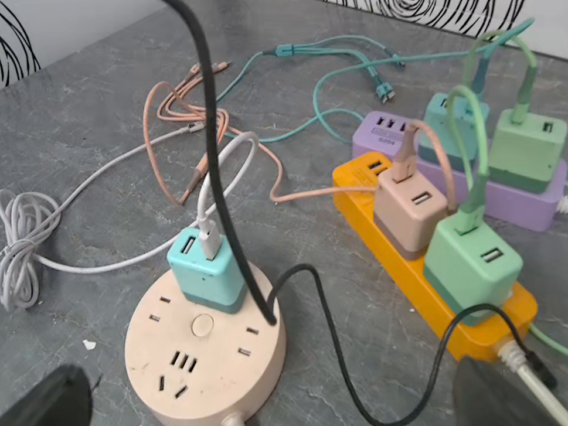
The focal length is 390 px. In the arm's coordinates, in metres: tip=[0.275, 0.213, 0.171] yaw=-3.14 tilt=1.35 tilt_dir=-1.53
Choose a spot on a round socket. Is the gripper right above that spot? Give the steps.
Round socket: pixel (183, 392)
Where the gripper would land: below the picture
Offset right in the picture ≈ -0.066 m
Offset up in the picture ≈ 0.050 m
Picture right, in the arm's axes = (cos(yaw), sin(yaw)) = (cos(-3.14), sin(-3.14)) = (-1.000, -0.002)
Picture up, in the arm's axes = (-sin(yaw), cos(yaw)) = (0.002, -1.000)
Move = offset right × picture right + offset up × picture up = -0.066 × (-1.000, -0.002) + 0.050 × (0.002, -1.000) = (0.066, -0.050) m
New position = tip + move = (0.275, 0.213) + (0.066, -0.050) = (0.341, 0.163) m
Distance to move = √(0.066² + (-0.050)²) = 0.083 m
Lined up (within 0.02 m)? 0.083 ≥ 0.02, so no
